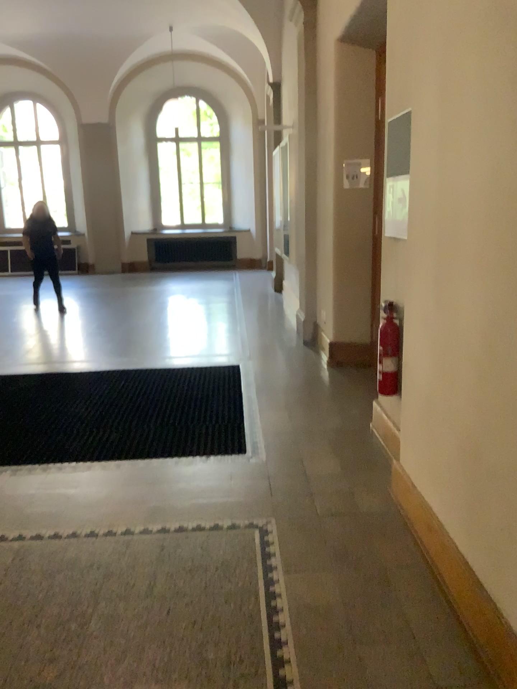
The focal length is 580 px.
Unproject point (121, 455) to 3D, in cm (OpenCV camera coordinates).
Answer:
(-79, 68, 332)

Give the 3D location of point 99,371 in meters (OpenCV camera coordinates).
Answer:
(-1.34, 0.29, 4.88)

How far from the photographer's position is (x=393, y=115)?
118 inches

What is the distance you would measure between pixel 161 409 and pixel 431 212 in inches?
96.7

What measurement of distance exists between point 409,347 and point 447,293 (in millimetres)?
632

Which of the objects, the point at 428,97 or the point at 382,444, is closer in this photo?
the point at 428,97

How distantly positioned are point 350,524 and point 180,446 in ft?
4.04

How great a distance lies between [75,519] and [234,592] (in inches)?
36.0

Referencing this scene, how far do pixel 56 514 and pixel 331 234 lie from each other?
3.10 metres

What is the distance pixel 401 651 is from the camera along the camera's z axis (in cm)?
183

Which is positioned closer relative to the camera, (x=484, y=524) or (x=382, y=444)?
(x=484, y=524)

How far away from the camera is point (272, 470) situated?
3.09 meters

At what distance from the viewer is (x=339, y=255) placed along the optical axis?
15.9 feet

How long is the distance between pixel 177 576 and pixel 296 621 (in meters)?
0.52

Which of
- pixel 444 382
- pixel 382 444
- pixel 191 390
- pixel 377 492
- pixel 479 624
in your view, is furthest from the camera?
pixel 191 390

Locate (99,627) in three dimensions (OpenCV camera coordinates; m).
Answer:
(-0.54, 0.99, 1.97)

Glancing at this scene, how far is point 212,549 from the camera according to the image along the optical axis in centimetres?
241

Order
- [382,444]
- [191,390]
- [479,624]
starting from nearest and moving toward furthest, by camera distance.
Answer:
[479,624]
[382,444]
[191,390]

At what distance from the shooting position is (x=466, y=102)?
180cm

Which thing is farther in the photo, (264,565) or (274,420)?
(274,420)

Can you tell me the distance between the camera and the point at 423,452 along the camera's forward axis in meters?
2.40

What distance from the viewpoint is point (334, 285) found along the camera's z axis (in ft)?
15.9

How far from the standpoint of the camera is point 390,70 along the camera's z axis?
3.14m
